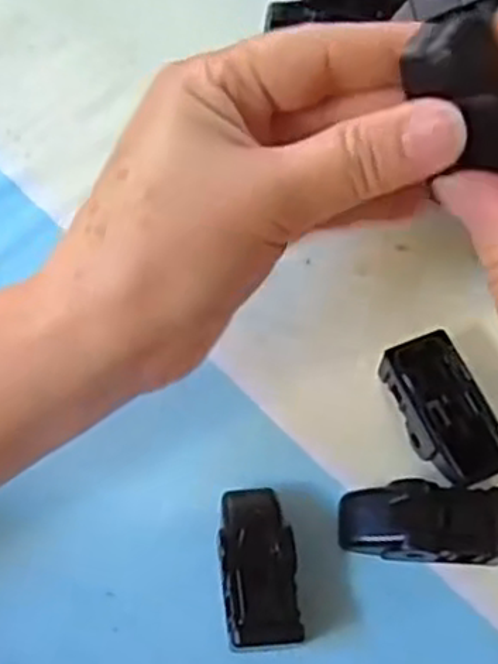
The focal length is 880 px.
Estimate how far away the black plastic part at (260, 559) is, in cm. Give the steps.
Edge pixels: (250, 489), (267, 648)
Physical size ≈ 4.9 cm
Size in pixels = sqrt((267 - 250)^2 + (648 - 489)^2) = 160 px
Distance = focal length * physical size / size in pixels = 880 * 4.9 / 160 = 26.9 cm
